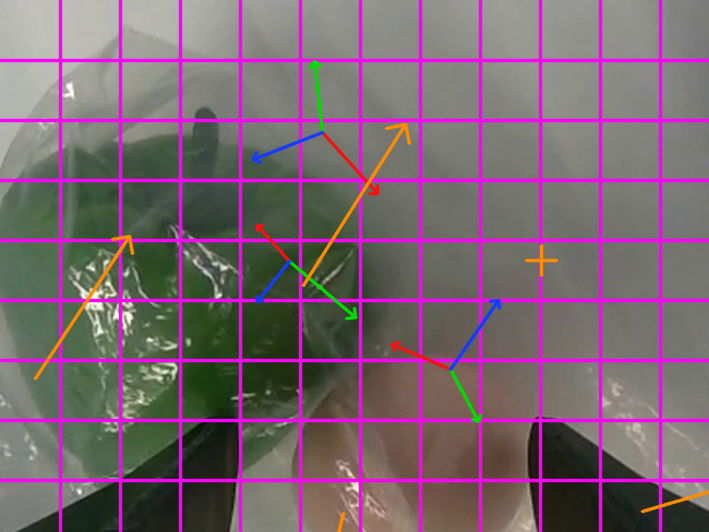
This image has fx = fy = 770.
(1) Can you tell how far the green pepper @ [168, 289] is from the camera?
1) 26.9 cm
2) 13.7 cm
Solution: 2
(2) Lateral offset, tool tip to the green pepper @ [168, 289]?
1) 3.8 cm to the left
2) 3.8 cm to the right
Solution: 1
